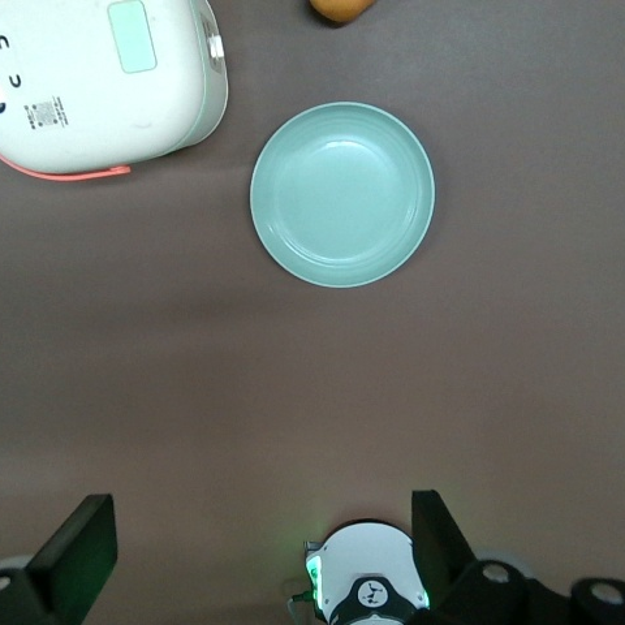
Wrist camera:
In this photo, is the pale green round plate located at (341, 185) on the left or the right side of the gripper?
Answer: right
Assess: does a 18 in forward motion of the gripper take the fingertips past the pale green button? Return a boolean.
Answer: true
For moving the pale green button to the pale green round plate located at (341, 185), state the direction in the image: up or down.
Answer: down
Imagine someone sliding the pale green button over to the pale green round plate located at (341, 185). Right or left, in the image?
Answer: right
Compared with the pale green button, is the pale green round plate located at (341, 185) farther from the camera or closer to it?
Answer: farther
